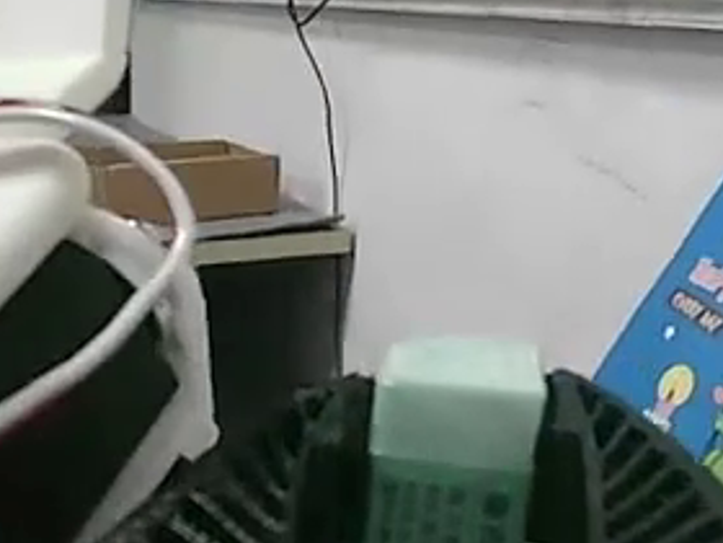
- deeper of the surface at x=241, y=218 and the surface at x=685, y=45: the surface at x=241, y=218
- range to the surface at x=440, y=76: 957 mm
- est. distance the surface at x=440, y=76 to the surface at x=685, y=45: 321 mm
